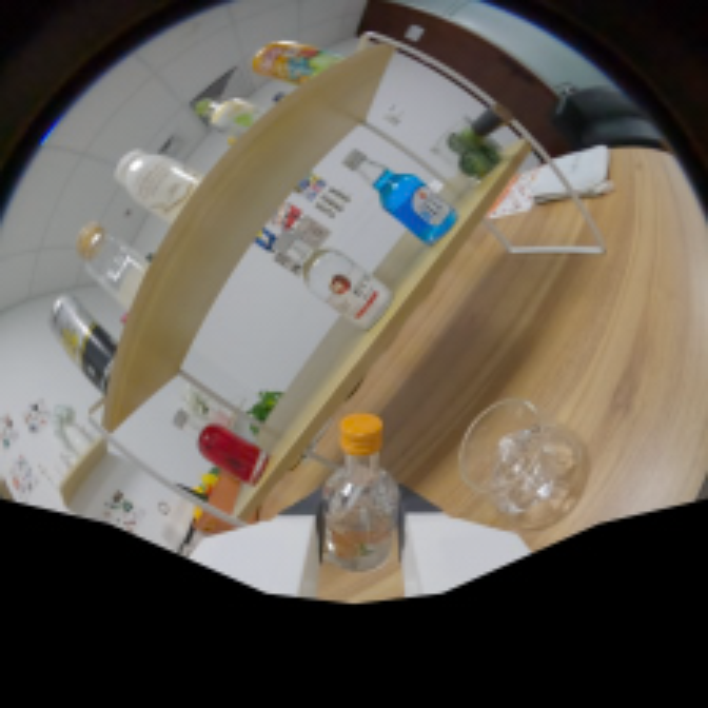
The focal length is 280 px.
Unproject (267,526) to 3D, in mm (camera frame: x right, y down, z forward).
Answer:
(-31, 62, 82)

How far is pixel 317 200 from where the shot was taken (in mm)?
1771

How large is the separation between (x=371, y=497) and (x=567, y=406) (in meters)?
0.194

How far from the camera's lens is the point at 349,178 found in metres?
1.748

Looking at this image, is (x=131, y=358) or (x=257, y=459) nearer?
(x=131, y=358)

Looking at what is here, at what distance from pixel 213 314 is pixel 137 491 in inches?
58.19

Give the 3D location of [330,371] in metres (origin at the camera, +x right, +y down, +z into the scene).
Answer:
(-0.021, 0.013, 0.240)

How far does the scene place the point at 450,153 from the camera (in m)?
0.189

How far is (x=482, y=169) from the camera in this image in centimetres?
18.2

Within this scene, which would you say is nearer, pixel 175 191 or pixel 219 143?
pixel 175 191

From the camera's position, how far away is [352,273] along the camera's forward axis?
193 millimetres

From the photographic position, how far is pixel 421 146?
1.717 m

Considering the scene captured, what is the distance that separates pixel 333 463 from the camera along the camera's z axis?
45.0 centimetres

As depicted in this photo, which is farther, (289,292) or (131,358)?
(289,292)

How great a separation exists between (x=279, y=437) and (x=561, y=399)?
0.267 metres

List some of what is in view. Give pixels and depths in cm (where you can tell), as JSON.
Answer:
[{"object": "red bottle", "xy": [232, 453], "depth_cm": 22.2}, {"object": "orange cap", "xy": [365, 431], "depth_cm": 9.3}, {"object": "wooden table", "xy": [617, 349]}, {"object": "small clear bottle", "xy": [361, 513]}, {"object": "red-labelled clear bottle", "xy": [339, 282]}, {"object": "clear round glass", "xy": [523, 463]}]

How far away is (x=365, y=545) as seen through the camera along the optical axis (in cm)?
9.9

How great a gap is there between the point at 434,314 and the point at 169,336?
44.9 centimetres
